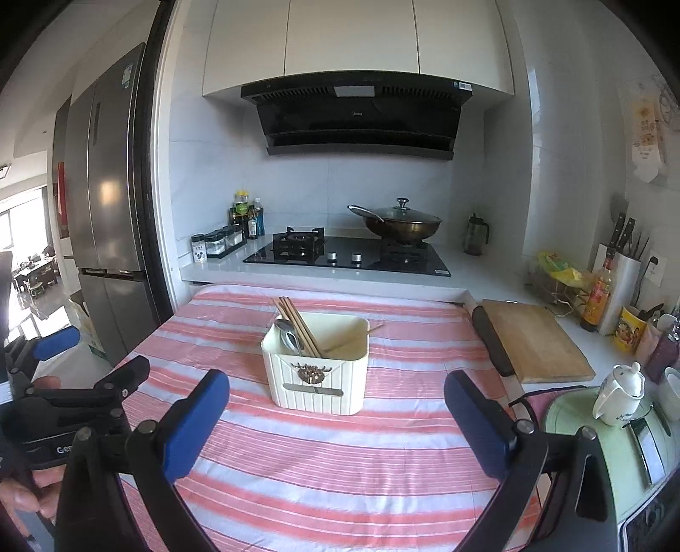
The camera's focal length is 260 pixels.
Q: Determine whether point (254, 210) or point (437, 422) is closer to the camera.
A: point (437, 422)
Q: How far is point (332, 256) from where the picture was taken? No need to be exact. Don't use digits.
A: nine hundred twenty-five millimetres
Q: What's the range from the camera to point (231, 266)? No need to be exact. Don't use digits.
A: nine hundred nine millimetres
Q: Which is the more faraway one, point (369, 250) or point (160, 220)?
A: point (369, 250)
